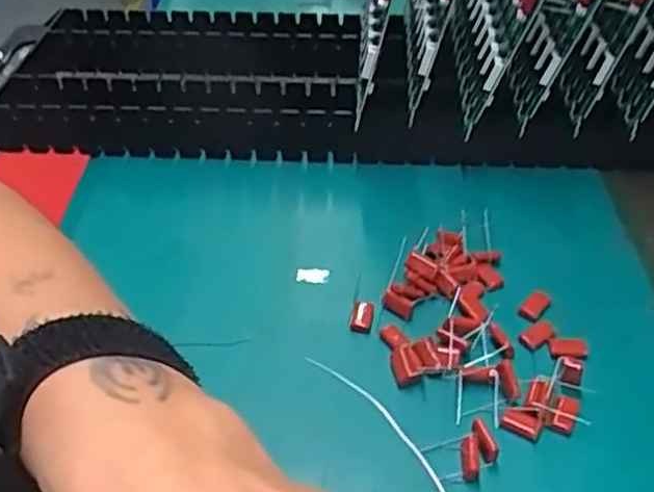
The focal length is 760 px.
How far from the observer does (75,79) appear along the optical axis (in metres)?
0.466

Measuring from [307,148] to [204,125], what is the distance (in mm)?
61

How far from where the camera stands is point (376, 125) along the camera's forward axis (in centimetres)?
43.5

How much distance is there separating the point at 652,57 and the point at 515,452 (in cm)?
23.8

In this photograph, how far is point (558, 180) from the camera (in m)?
0.438

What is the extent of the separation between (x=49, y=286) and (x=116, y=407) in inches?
2.54

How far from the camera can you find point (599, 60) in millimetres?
411

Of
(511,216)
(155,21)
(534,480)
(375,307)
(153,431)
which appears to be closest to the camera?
(153,431)

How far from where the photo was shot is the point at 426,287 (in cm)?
36.1

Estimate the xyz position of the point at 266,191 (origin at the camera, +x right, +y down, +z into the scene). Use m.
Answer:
(-0.035, -0.031, 0.440)

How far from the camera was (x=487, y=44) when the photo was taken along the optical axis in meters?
0.423

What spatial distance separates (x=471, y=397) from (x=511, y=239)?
0.334ft

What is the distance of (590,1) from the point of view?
0.378 metres

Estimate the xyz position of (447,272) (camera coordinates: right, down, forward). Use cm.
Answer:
(5.8, 1.3, 36.6)

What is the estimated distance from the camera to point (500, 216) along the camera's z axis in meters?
0.398

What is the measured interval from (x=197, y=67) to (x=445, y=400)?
0.287 metres

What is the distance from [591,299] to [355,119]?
165 millimetres

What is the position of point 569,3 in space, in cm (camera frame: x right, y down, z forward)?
(12.7, -12.7, 39.4)

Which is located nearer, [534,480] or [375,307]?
[534,480]

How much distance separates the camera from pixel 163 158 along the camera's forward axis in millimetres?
457

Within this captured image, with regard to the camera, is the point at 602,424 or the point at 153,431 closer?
the point at 153,431

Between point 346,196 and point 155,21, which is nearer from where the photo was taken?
point 346,196

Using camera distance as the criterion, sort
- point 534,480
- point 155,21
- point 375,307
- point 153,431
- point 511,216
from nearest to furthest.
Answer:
point 153,431 → point 534,480 → point 375,307 → point 511,216 → point 155,21
